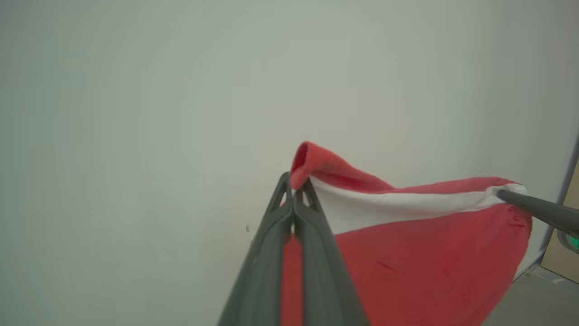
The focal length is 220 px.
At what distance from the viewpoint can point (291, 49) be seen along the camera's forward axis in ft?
1.066

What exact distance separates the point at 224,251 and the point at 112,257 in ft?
0.420

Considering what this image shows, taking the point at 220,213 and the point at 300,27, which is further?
the point at 300,27

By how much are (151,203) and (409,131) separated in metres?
0.517

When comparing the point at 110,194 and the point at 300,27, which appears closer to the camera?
the point at 110,194

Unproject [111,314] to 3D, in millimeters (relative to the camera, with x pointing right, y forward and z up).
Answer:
(-216, 252, -171)

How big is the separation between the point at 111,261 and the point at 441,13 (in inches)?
29.22

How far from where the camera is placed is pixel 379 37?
419 mm

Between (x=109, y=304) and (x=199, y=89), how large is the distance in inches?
11.02

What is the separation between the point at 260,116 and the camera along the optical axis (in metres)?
0.294

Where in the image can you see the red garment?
(421, 258)

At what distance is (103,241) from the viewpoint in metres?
0.238

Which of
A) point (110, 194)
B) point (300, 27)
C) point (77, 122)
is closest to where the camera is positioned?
point (77, 122)

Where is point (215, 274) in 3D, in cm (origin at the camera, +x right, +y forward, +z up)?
(-10.3, 30.2, -14.2)

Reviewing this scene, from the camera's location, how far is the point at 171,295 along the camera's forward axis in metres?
0.280

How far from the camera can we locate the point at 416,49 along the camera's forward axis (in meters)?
0.456

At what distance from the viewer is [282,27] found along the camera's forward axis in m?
0.333

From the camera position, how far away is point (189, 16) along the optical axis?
0.299 metres
